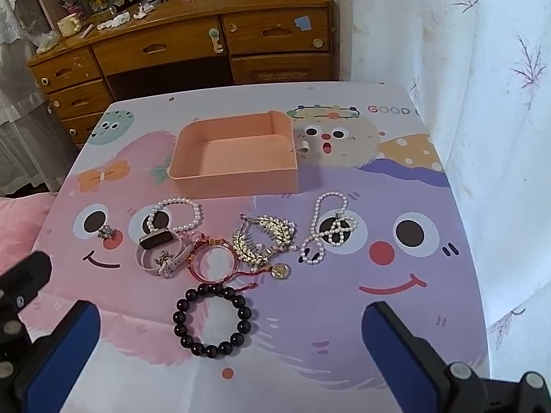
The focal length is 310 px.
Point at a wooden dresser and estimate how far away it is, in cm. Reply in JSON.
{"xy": [274, 31], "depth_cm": 85.7}
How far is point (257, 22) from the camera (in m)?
0.840
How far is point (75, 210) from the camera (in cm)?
48.9
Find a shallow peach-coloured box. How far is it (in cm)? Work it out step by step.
Location: (234, 156)
Endpoints: (172, 159), (294, 151)
Size in the image = sqrt((294 - 172)^2 + (159 - 151)^2) = 122 px
True size ≈ 18.6 cm
Depth = focal length * true size / size in the image = 310 * 18.6 / 122 = 47.3 cm
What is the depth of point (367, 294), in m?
0.321
